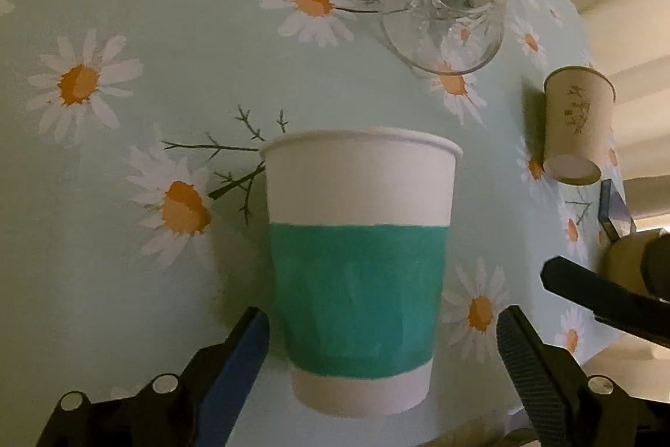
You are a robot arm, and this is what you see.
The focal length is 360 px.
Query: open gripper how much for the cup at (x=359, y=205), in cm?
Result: 5.5 cm or so.
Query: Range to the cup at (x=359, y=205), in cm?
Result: Around 10.0 cm.
